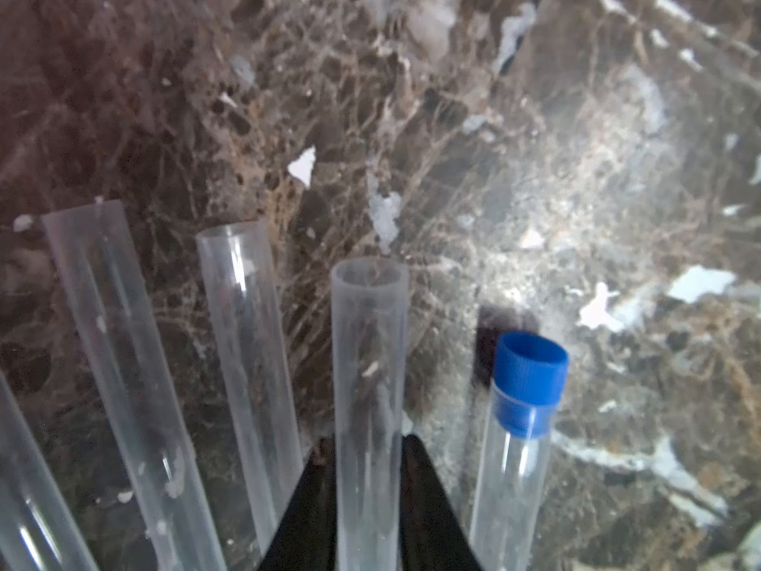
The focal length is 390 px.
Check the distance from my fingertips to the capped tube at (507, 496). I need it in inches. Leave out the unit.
1.7

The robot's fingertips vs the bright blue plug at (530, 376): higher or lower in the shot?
lower

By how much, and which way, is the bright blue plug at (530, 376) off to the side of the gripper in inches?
right 1.4

